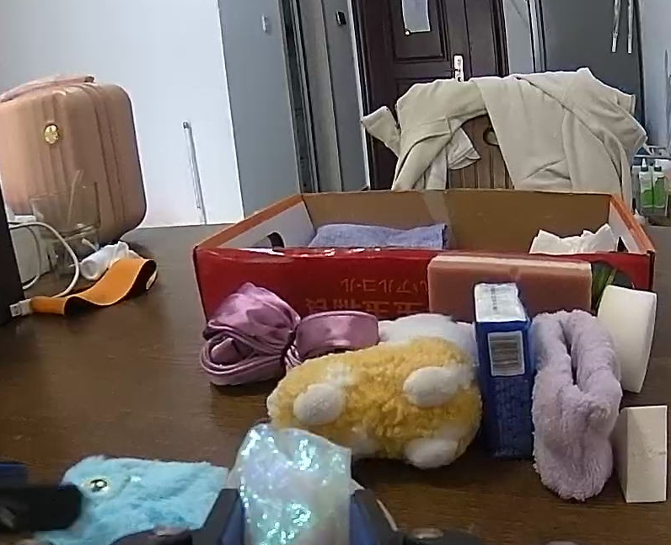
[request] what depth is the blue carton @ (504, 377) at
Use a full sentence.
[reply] The photo places the blue carton @ (504, 377) at a depth of 0.279 metres.
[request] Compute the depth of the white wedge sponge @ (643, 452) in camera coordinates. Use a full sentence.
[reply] The camera depth at the white wedge sponge @ (643, 452) is 0.251 metres.
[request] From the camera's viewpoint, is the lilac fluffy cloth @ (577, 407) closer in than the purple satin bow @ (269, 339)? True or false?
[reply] True
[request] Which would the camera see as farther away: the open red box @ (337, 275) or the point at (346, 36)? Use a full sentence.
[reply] Of the open red box @ (337, 275) and the point at (346, 36), the one farther from the camera is the point at (346, 36).
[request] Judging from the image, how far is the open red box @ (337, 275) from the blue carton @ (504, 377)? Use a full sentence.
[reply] Taking depth into account, the open red box @ (337, 275) and the blue carton @ (504, 377) are 0.179 metres apart.
